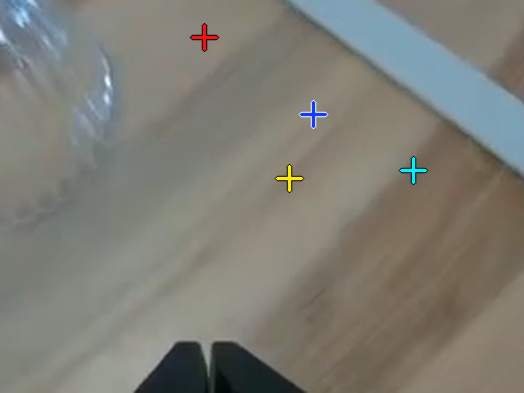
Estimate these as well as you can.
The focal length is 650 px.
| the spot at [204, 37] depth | 18 cm |
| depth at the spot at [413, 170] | 16 cm |
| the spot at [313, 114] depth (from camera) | 17 cm |
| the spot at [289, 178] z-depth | 16 cm |
